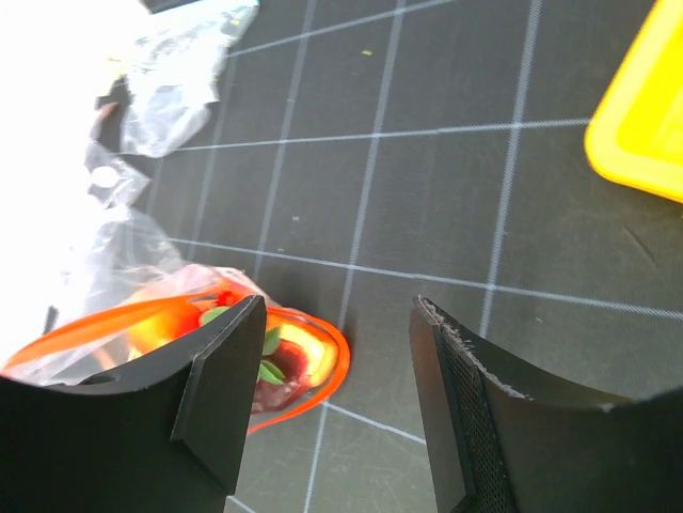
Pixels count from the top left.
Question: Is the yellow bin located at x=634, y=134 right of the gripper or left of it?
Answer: Going by the photo, right.

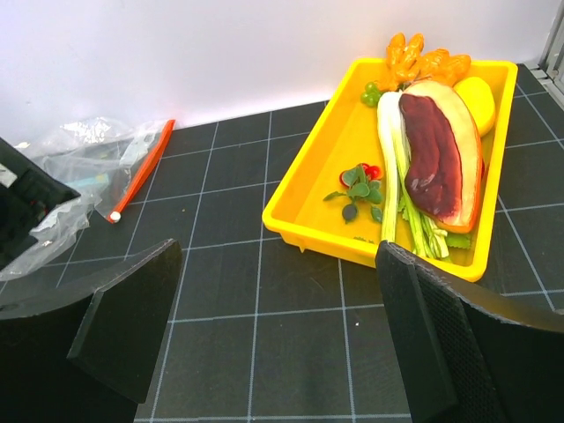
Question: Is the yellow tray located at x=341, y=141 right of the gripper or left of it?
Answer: Going by the photo, right.

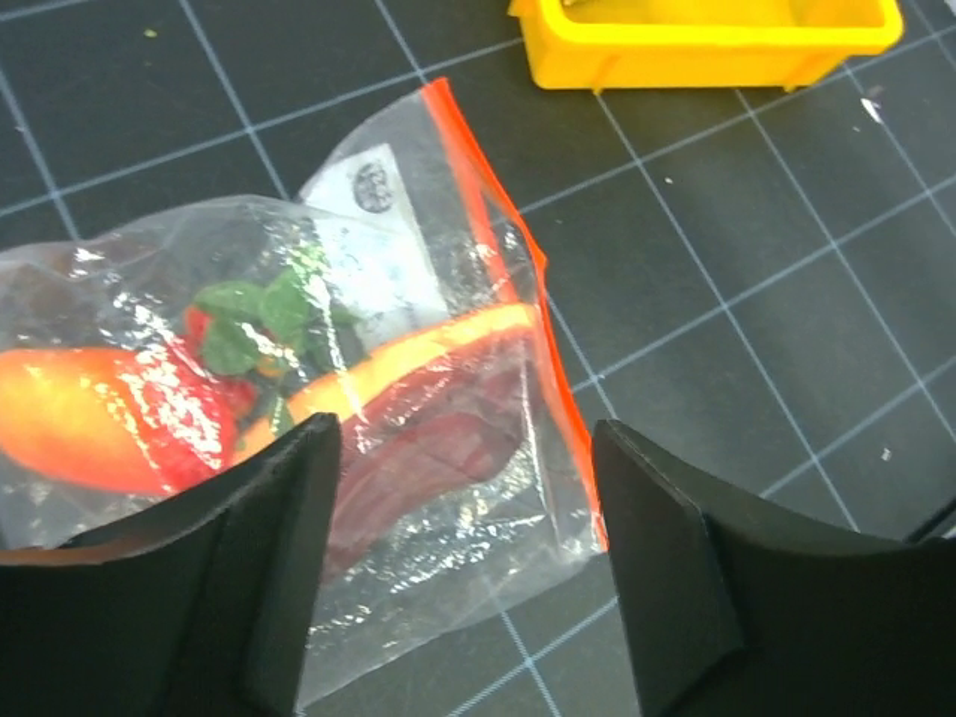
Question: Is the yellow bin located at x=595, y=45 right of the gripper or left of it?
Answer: Going by the photo, right.

